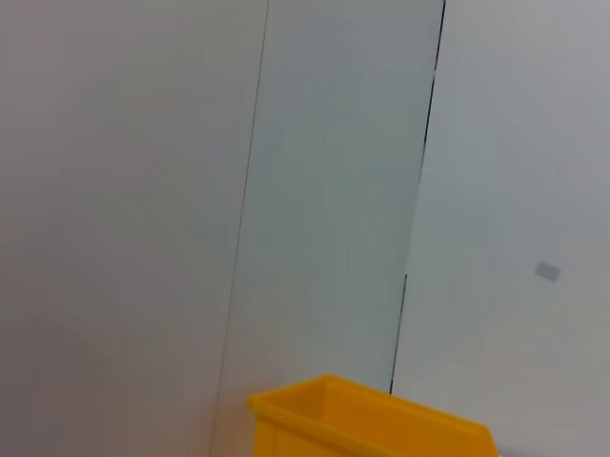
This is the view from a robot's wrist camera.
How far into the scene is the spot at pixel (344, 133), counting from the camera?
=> Its depth is about 70.8 cm.
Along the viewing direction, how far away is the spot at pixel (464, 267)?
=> Roughly 86.6 cm from the viewpoint.
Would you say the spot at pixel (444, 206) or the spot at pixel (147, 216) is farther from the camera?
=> The spot at pixel (444, 206) is further away.
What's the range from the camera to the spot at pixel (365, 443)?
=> Roughly 47.4 cm.
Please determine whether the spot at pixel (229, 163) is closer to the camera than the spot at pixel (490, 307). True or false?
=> true
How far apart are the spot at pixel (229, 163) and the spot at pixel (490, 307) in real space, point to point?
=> Around 48.6 cm.
